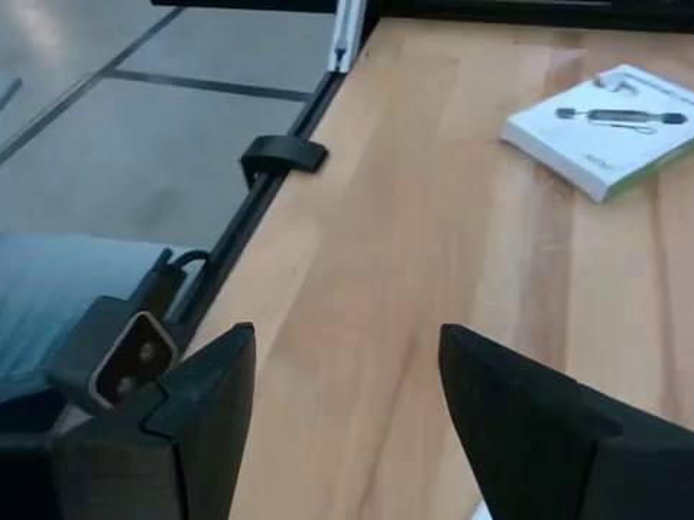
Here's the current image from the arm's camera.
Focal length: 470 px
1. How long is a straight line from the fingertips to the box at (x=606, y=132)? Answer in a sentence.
The box at (x=606, y=132) sits 29 cm from the gripper's fingertips.
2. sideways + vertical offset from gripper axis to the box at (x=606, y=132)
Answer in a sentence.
To center the box at (x=606, y=132) on the tool axis, the gripper moves 19 cm to the right and 3 cm up.
